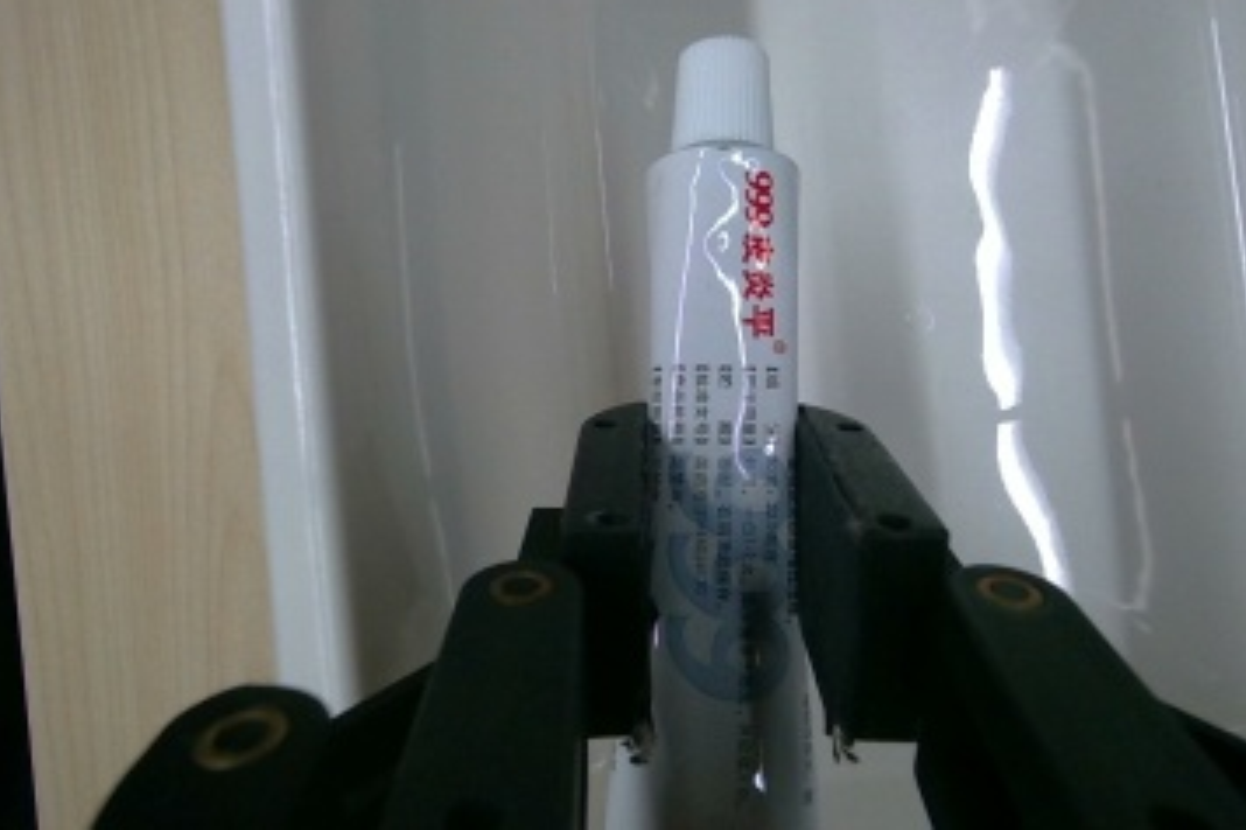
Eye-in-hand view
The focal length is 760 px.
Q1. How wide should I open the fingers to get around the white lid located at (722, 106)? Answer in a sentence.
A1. Measured across, the white lid located at (722, 106) comes to 0.5 in.

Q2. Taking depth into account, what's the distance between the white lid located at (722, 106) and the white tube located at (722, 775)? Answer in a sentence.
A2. The distance separating the white lid located at (722, 106) and the white tube located at (722, 775) is roughly 3.4 in.

